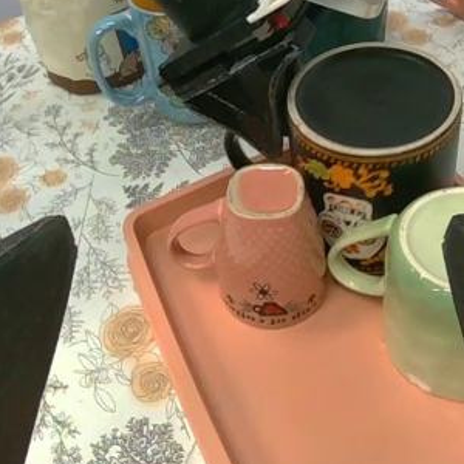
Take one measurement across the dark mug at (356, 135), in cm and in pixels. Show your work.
True size ~ 10.7 cm
Endpoints: (294, 166), (458, 86)
Apparent size = sqrt((458 - 294)**2 + (166 - 86)**2) = 182 px
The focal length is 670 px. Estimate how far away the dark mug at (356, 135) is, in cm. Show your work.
Distance from the camera = focal length * true size / apparent size = 670 * 10.7 / 182 = 39.4 cm
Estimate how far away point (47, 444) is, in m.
0.389
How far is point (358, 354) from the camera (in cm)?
39.5
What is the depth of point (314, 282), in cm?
40.1
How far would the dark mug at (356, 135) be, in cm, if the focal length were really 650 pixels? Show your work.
Distance from the camera = focal length * true size / apparent size = 650 * 10.7 / 182 = 38.2 cm
